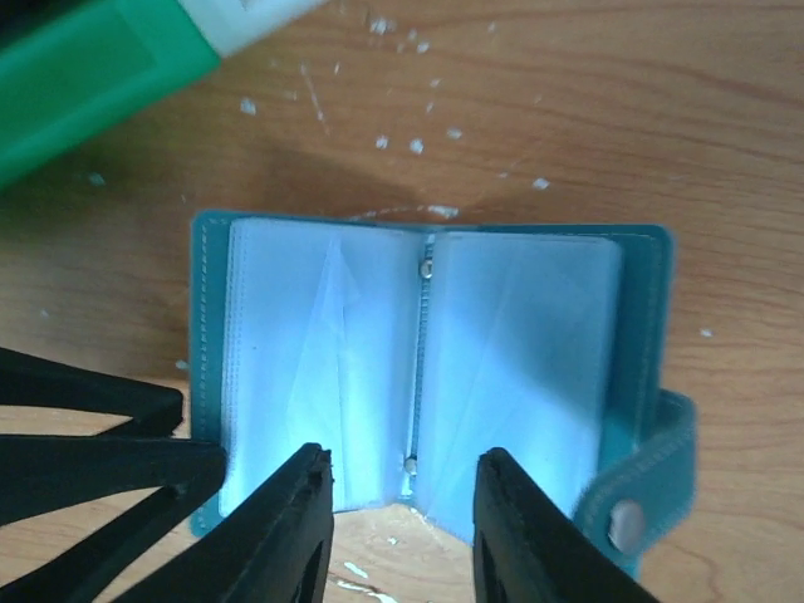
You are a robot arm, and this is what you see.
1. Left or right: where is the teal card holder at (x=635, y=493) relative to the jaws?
right
